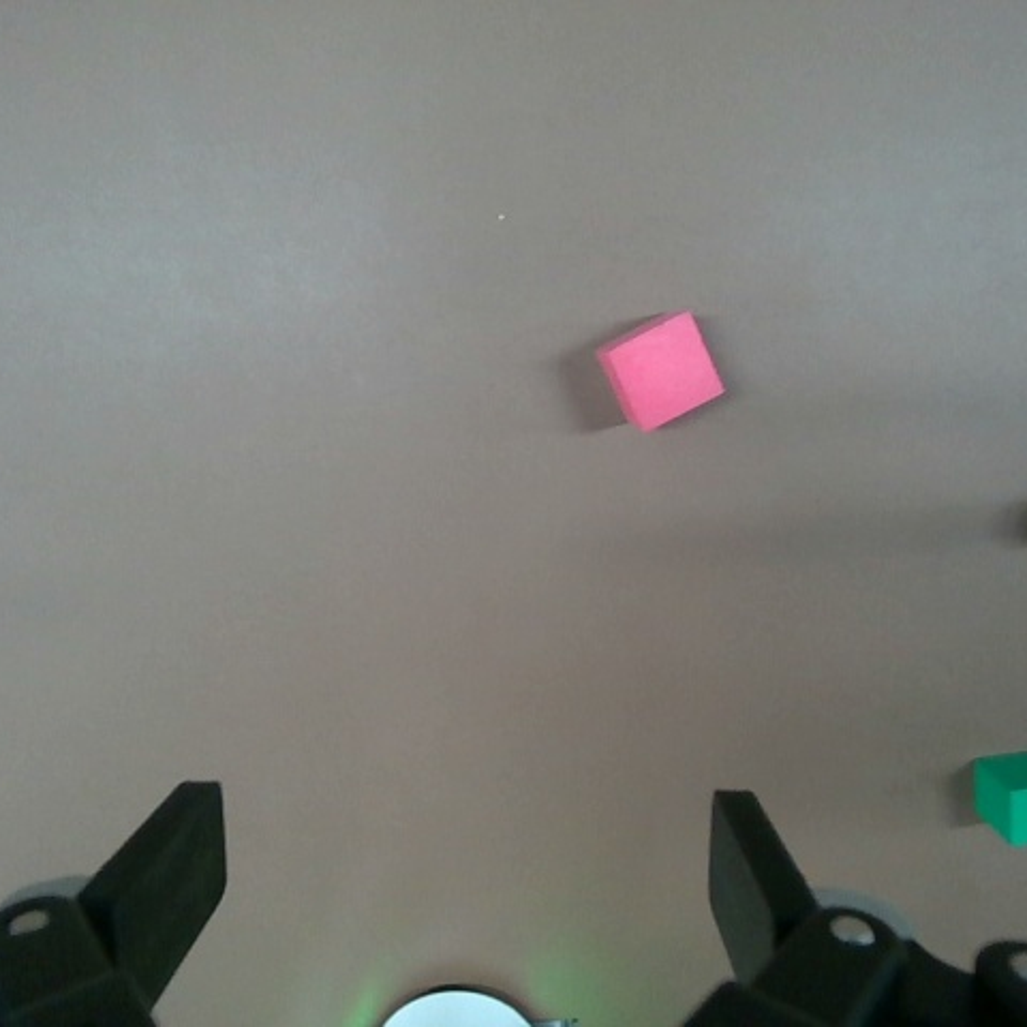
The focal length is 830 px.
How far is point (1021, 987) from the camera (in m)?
0.093
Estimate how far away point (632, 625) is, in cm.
64.5
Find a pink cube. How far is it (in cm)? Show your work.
Pixel: (664, 375)
Edges: (616, 392), (704, 348)
Size in pixels = sqrt((704 - 616)^2 + (392 - 348)^2) = 98 px
Real size: about 6.3 cm
Distance = focal length * real size / size in pixels = 830 * 6.3 / 98 = 53.4 cm
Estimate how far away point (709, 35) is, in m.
0.549
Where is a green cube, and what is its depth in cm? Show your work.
Pixel: (1023, 796)
Edges: (1023, 752), (1023, 844)
Size in pixels = 844 - 752 = 92 px
Real size: about 7.3 cm
Distance = focal length * real size / size in pixels = 830 * 7.3 / 92 = 65.9 cm
